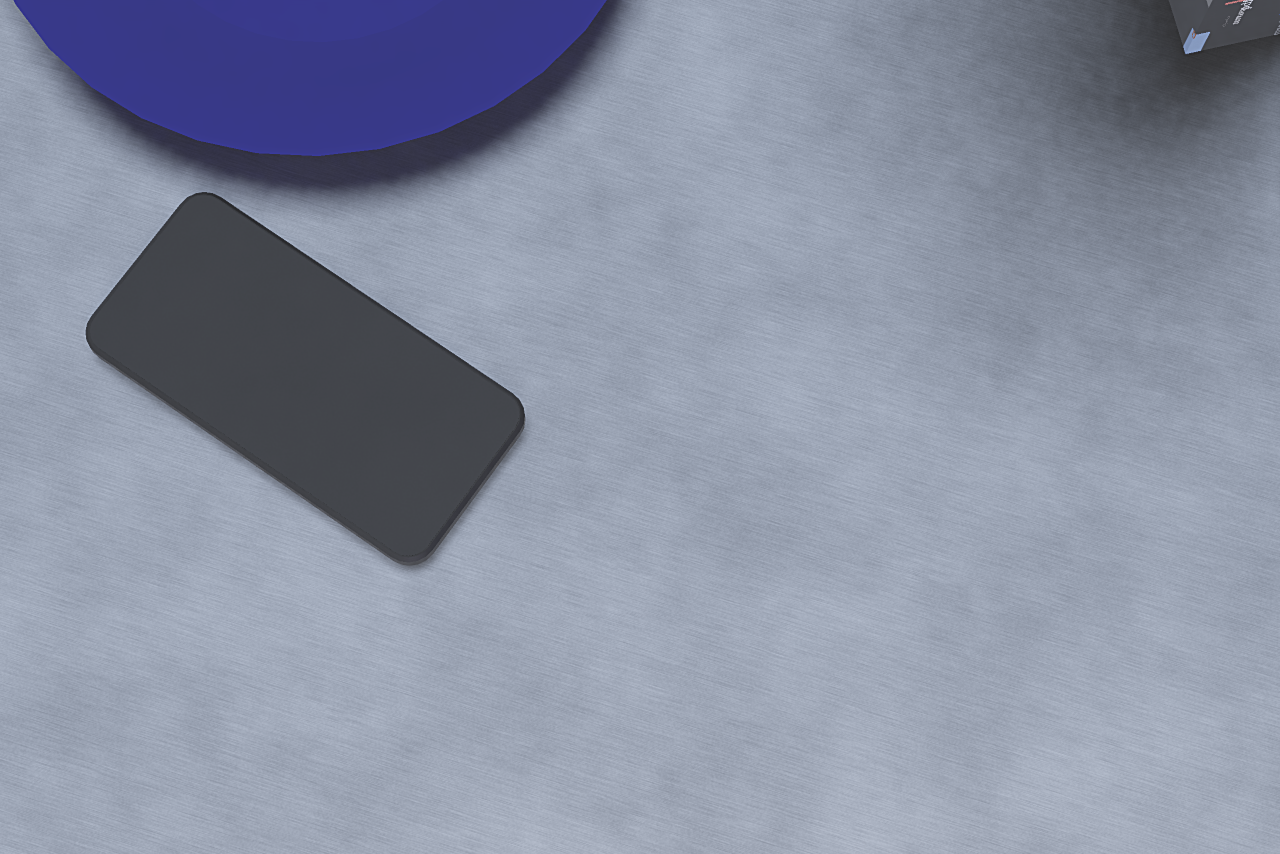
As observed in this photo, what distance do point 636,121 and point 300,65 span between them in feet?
0.42

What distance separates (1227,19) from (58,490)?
46.1 cm

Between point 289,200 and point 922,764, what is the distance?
31.1 centimetres

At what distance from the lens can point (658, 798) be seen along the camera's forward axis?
36.04 inches

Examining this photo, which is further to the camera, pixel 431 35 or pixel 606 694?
pixel 431 35

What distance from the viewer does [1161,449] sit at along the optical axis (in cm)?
95.2

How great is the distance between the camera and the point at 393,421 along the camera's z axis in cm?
94.4

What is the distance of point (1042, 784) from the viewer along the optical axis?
3.011 feet

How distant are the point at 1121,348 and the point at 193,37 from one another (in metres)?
0.36

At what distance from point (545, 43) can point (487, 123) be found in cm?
3.9

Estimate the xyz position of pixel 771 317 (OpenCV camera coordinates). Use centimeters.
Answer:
(4.8, -4.0, 96.5)

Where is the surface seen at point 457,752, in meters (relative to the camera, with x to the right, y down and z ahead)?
(-0.064, 0.114, 0.920)

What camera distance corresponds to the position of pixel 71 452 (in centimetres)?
94.9

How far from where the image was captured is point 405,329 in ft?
3.13

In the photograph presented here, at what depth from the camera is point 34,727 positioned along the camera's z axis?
0.92 m

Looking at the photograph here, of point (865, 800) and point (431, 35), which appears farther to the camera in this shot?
point (431, 35)

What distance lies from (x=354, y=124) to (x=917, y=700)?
292mm

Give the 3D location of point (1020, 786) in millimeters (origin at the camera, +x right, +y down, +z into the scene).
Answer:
(133, 126, 917)

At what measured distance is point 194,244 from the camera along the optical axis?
37.90 inches

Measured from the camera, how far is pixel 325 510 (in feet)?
3.07
